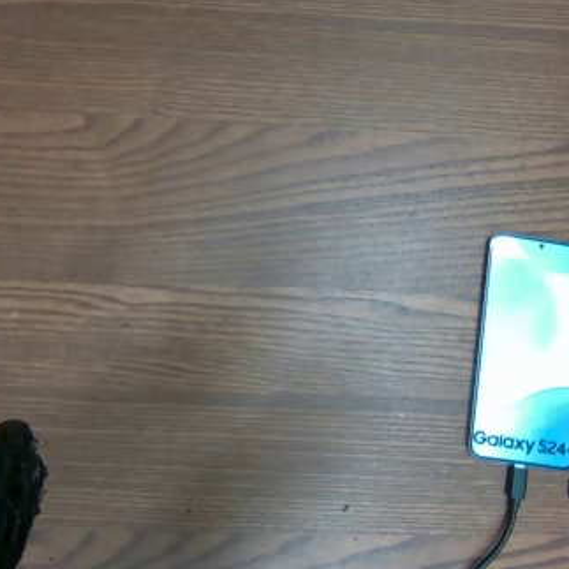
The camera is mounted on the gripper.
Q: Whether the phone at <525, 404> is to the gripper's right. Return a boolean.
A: True
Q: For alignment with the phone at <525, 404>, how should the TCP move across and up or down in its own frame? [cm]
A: To center the phone at <525, 404> on the tool axis, the gripper moves 14.3cm to the right and 19.6cm down.
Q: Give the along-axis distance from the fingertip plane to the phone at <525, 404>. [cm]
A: Depth-wise, along the approach, the phone at <525, 404> lies in front of the fingers by 23.8cm.
